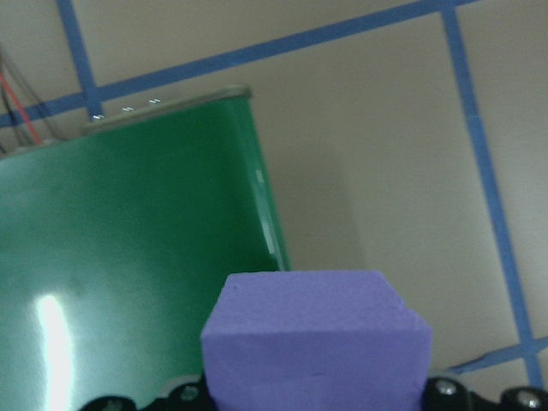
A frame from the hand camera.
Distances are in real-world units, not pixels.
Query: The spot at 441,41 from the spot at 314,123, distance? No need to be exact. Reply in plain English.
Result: The spot at 441,41 and the spot at 314,123 sit about 0.10 m from each other.
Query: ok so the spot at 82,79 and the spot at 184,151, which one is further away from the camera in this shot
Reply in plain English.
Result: As for the spot at 82,79 and the spot at 184,151, the farther away is the spot at 82,79.
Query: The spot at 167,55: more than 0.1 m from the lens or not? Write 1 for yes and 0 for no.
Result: 1
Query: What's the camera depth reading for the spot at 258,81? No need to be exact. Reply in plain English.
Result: The camera depth at the spot at 258,81 is 0.25 m.
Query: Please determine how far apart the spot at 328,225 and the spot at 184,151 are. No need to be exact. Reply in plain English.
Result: The distance separating the spot at 328,225 and the spot at 184,151 is roughly 0.11 m.
